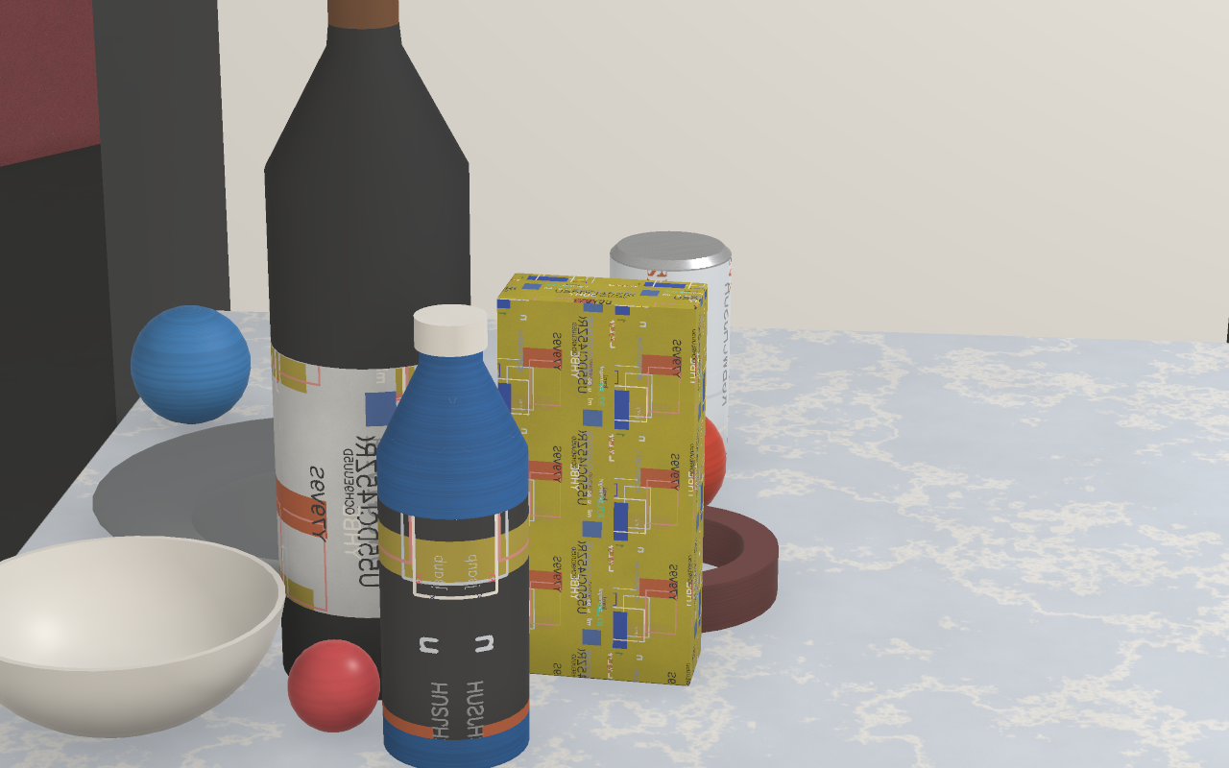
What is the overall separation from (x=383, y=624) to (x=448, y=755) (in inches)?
2.40

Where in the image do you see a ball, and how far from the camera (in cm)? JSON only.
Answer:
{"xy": [190, 364], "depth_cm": 145.5}

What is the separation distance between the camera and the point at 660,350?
112.1 cm

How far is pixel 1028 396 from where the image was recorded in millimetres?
1549

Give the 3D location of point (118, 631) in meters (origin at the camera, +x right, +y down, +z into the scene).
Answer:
(-0.227, 0.113, 1.190)

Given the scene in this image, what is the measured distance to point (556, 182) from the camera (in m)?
1.769

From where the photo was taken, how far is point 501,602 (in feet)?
3.524

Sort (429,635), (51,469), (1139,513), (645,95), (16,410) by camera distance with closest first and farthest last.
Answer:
1. (429,635)
2. (1139,513)
3. (645,95)
4. (51,469)
5. (16,410)

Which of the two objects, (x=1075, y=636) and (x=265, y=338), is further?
(x=265, y=338)

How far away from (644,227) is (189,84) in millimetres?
2374

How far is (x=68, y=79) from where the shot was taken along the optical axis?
5.501 metres

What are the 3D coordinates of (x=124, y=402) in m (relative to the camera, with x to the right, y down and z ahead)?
(-0.733, 0.028, 3.890)

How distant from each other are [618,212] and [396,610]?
2.400ft

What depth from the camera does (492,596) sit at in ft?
3.511

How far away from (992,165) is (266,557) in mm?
656

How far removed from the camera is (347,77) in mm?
1088

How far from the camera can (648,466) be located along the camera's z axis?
113.9 cm

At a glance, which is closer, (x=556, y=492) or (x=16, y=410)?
(x=556, y=492)
